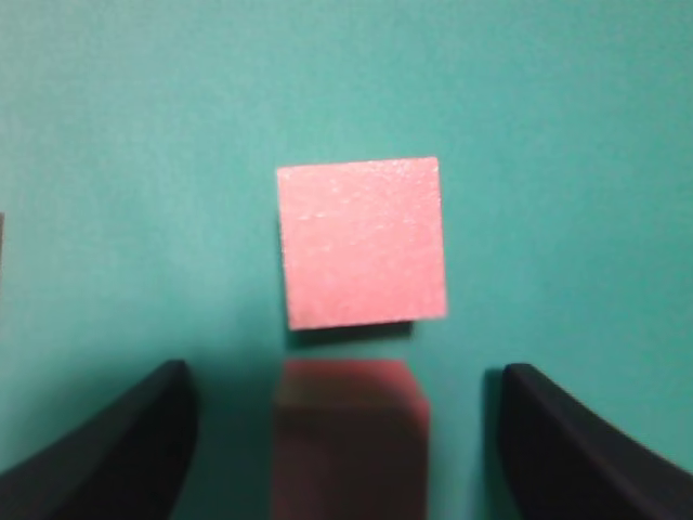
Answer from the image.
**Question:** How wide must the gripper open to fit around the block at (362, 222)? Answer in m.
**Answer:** 0.029 m

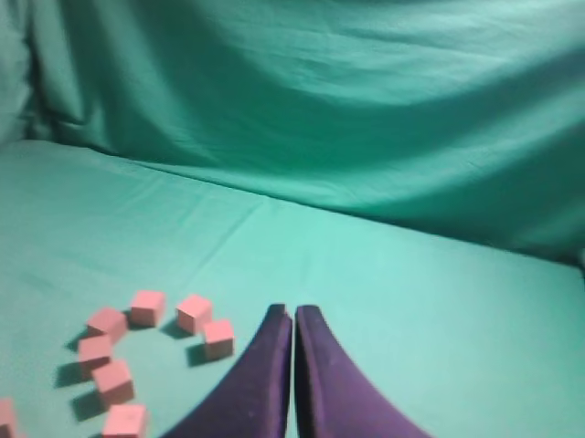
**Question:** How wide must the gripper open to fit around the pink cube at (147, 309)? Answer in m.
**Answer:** 0.037 m

